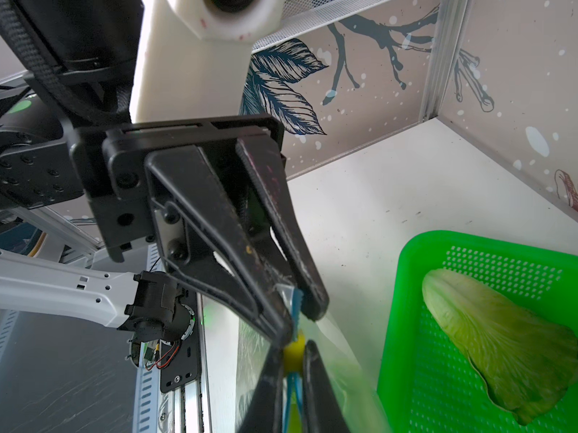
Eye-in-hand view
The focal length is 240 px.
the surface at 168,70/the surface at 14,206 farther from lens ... the surface at 14,206
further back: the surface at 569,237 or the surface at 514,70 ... the surface at 514,70
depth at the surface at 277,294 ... 0.089 metres
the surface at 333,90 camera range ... 0.597 metres
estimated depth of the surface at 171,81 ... 0.113 metres
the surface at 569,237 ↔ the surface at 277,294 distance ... 0.596 metres
